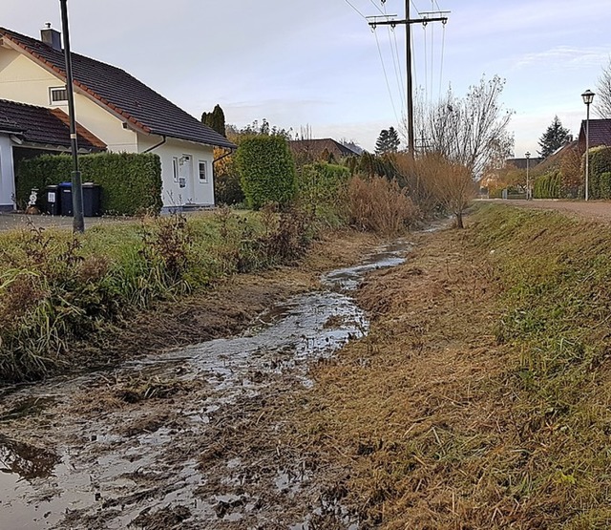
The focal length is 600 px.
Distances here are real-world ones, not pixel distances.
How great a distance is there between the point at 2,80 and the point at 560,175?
33.6 m

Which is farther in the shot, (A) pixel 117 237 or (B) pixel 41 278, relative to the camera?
(A) pixel 117 237

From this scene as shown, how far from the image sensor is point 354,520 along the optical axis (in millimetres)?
3449

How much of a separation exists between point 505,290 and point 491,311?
996mm

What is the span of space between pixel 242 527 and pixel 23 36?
24542mm

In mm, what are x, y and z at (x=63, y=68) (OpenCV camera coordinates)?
(-8692, -7064, 21688)

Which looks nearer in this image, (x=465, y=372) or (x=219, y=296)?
(x=465, y=372)

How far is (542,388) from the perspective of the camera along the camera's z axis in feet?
14.1

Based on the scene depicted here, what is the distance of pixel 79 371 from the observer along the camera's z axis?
6629 mm

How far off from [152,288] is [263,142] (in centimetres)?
988

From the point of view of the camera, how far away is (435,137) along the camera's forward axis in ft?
109

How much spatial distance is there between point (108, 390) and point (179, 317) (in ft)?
8.81

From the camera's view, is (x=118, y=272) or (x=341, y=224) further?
(x=341, y=224)

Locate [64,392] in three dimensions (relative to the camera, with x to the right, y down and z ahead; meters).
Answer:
(-2.39, 1.26, 5.98)

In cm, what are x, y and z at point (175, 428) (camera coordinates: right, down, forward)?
(-107, 134, 495)

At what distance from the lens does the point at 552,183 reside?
142 ft

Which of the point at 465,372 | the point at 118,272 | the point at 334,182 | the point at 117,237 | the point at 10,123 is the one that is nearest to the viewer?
the point at 465,372

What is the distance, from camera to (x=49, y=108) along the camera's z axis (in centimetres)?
2230

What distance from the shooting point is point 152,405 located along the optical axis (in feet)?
18.2

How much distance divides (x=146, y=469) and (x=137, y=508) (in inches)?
21.5

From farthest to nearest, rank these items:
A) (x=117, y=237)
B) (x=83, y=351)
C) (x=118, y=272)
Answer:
1. (x=117, y=237)
2. (x=118, y=272)
3. (x=83, y=351)

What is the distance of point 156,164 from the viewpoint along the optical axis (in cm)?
1692

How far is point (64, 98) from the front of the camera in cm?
2236
